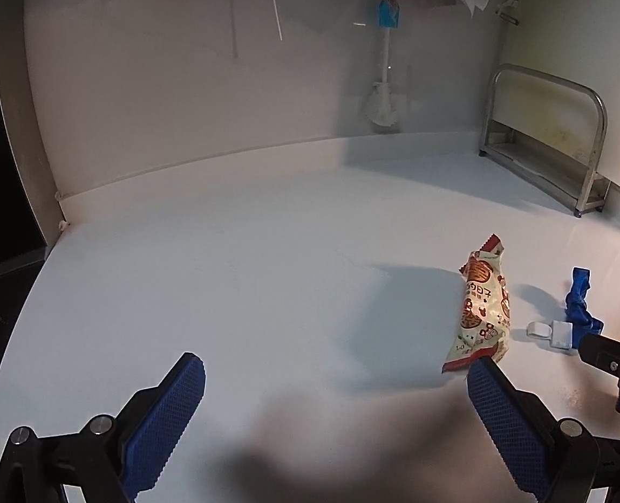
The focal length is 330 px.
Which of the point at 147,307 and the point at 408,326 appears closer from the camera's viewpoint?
the point at 408,326

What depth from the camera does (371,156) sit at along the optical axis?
0.459 metres

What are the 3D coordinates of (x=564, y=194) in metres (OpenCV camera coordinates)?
(0.337, -0.081, 0.340)

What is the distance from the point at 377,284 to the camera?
251 mm

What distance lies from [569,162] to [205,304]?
51.0 centimetres

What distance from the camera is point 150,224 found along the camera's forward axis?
0.355 meters

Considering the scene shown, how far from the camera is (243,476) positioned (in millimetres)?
138

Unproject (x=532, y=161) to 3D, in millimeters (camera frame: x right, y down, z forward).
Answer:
(340, -144, 413)

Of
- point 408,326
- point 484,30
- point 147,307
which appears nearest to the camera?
point 408,326

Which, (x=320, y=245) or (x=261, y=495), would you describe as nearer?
(x=261, y=495)

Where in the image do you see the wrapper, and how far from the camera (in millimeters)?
[484,310], 180 millimeters

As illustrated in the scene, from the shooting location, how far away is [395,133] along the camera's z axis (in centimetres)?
45.2

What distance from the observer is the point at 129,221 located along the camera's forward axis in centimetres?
36.8

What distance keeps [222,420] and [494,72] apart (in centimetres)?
55.3

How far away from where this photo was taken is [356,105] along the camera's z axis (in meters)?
0.417

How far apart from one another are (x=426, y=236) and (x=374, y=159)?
0.663ft

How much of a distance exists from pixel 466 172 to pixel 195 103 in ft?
1.250

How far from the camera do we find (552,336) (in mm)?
183
